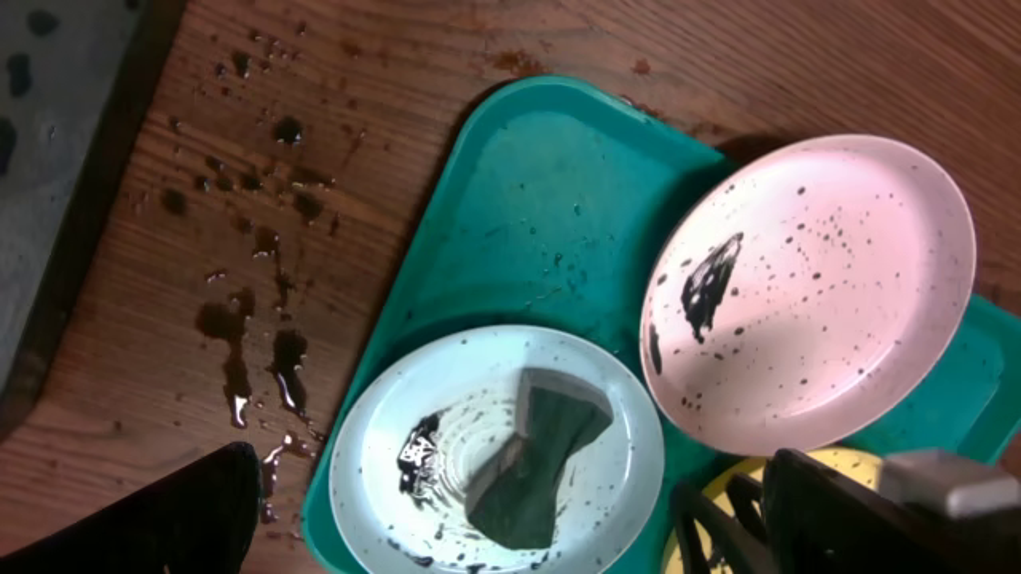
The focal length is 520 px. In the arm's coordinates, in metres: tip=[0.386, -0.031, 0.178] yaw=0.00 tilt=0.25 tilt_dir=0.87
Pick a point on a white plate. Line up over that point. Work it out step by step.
White plate: at (814, 303)
Where the gripper would land: (451, 263)
Gap right in the image ≈ 0.207 m
Gap up in the image ≈ -0.027 m
Image right, in the arm's axes = (cos(yaw), sin(yaw)) = (cos(0.00), sin(0.00)) = (1.000, 0.000)
Image up, in the arm's axes = (-sin(yaw), cos(yaw)) = (0.000, 1.000)
Move = gap right · image right + gap up · image up = 0.207 · (1.000, 0.000) + (-0.027) · (0.000, 1.000) = (0.207, -0.027) m
Goal = tip + move = (0.386, -0.031) + (0.207, -0.027) = (0.593, -0.058) m
Length of the move = √(0.207² + (-0.027)²) = 0.209 m
Lined up already (within 0.02 m)? 0.209 ≥ 0.02, so no
